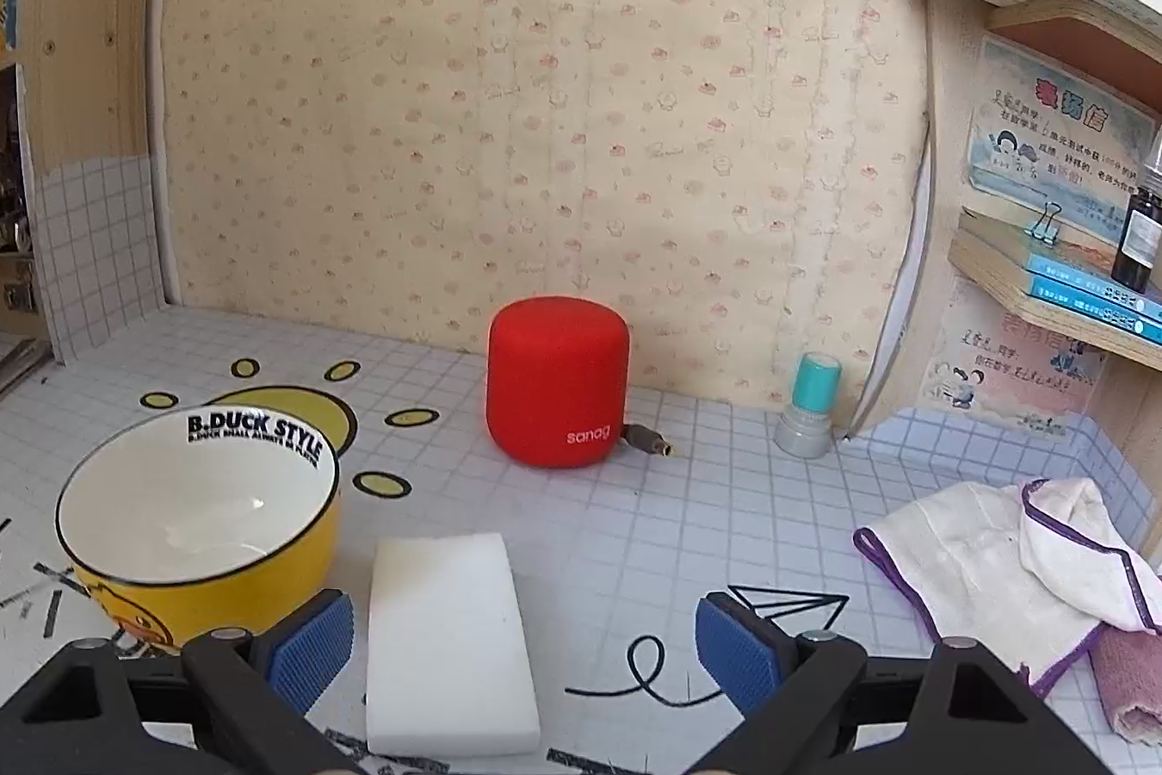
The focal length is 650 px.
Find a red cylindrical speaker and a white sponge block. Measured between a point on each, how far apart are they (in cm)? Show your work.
Red cylindrical speaker: at (558, 353), depth ≈ 32.2 cm
White sponge block: at (452, 688), depth ≈ 21.3 cm
Difference across the image ≈ 13.8 cm
Depth difference = 32.2 − 21.3 = 10.9 cm
Distance = √(difference across the image² + depth difference²) = √(13.8² + 10.9²) = 17.6 cm
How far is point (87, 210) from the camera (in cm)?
41.0
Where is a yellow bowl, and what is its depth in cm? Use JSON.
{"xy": [199, 521], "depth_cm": 25.8}
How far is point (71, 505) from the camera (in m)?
0.20
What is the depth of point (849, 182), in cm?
33.8
